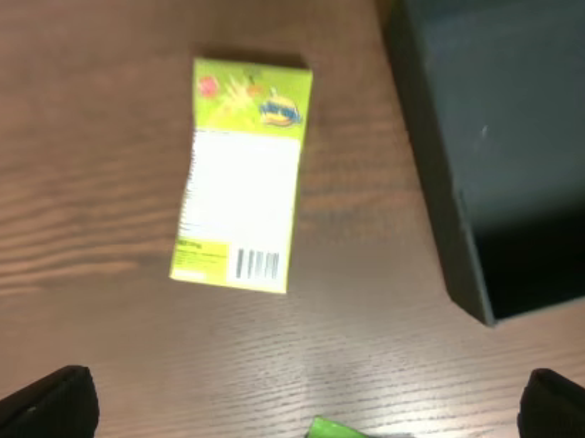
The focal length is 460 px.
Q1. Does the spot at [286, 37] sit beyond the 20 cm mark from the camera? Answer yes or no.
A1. yes

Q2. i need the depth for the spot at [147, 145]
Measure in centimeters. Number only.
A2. 34.1

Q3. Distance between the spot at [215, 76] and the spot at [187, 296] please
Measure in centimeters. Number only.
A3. 15.9

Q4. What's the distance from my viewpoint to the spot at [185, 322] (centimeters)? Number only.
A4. 34.4

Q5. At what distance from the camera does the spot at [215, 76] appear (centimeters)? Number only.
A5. 31.0

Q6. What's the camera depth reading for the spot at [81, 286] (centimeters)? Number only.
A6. 34.6

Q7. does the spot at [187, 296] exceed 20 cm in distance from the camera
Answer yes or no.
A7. yes

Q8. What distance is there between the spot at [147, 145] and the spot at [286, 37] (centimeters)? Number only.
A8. 12.8

